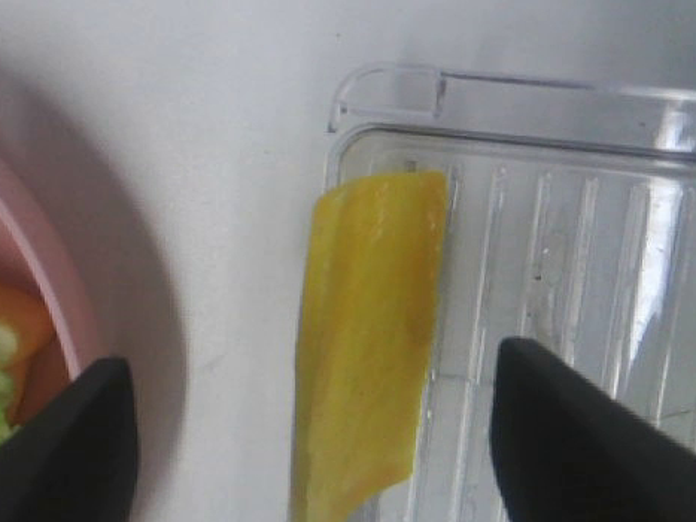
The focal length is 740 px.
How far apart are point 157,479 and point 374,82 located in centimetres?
12.7

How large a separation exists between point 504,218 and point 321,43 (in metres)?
0.066

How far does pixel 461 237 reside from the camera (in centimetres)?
19.7

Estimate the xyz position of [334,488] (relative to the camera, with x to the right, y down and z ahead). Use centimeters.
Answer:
(-0.3, 4.9, 16.4)

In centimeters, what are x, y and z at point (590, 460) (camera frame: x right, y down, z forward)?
(2.7, 2.2, 8.8)

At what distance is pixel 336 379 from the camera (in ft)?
0.486

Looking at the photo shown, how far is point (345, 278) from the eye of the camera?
14.6cm

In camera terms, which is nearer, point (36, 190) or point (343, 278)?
point (343, 278)

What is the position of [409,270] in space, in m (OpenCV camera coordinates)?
(0.015, 0.002, 0.179)

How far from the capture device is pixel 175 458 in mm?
215

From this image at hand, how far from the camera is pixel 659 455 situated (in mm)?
86

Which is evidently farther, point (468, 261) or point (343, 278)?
point (468, 261)

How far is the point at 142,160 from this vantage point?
0.652 feet

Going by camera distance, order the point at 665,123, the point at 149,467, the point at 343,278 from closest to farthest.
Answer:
the point at 343,278 < the point at 665,123 < the point at 149,467

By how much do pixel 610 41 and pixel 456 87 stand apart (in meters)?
0.038

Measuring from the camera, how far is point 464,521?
0.214 meters

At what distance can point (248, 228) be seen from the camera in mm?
200

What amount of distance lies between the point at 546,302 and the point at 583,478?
0.115 metres

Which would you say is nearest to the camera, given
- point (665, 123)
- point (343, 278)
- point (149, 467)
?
point (343, 278)

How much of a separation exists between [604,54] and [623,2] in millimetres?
13

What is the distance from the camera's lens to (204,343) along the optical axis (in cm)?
20.7

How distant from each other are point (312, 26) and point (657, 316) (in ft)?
0.379
